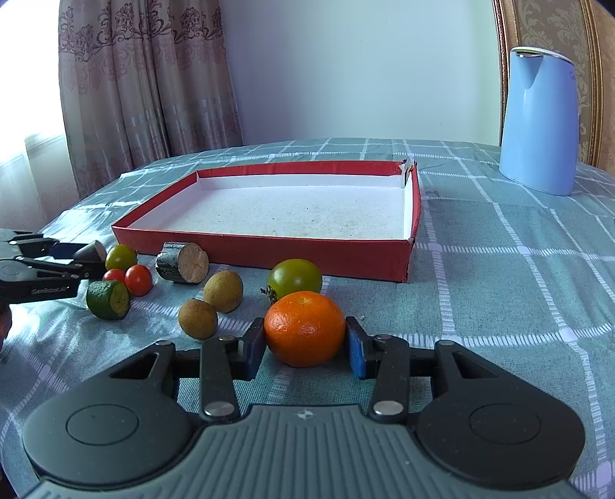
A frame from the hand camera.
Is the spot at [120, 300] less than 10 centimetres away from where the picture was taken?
Nope.
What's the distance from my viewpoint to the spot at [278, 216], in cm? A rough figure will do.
31 centimetres.
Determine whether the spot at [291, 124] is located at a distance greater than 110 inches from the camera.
Nope.
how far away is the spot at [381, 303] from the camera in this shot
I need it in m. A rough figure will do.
0.19 metres.
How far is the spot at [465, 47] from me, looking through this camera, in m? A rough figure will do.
0.69 metres.
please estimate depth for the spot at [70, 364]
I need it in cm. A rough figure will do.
15 centimetres.
